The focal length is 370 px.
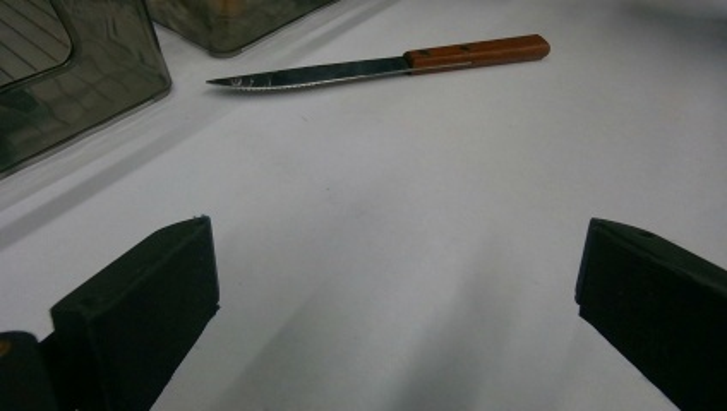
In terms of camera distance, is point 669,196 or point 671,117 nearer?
point 669,196

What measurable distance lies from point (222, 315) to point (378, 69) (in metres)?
0.149

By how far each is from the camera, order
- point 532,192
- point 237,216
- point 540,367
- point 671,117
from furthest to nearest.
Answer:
point 671,117, point 532,192, point 237,216, point 540,367

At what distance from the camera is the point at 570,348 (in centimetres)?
12.6

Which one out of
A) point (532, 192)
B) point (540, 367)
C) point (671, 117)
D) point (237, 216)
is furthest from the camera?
point (671, 117)

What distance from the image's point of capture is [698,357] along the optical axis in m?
0.060

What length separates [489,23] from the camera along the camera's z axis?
262mm

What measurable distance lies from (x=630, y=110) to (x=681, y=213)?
0.246 ft

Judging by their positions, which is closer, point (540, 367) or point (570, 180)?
point (540, 367)

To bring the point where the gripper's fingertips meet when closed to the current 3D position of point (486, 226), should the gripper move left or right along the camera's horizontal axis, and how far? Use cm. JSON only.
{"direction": "right", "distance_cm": 4.1}

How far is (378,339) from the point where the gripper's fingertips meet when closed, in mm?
38

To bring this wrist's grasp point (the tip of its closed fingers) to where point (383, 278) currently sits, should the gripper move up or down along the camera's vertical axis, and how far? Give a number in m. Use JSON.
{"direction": "down", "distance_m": 0.019}

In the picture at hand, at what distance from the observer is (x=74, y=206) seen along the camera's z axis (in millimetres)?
139

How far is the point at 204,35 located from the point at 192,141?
2.84 inches

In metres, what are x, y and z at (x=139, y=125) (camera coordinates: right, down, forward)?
(-0.102, -0.036, 0.168)

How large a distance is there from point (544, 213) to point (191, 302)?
14.4 centimetres

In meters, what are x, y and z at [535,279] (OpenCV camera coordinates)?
(0.065, 0.028, 0.141)

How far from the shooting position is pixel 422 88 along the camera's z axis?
20.7 centimetres

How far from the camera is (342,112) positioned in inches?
7.36

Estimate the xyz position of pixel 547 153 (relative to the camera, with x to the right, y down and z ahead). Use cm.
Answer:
(9.2, -2.6, 18.5)

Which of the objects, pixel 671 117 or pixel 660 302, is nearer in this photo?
pixel 660 302

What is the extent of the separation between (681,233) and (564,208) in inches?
2.05

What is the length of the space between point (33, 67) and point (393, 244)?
0.147 metres

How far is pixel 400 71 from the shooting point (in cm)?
20.7

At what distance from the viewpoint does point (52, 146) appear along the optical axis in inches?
6.03

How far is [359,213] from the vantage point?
0.496 feet

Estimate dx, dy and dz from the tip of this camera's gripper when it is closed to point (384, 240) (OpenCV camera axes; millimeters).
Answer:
(-1, 6, 31)
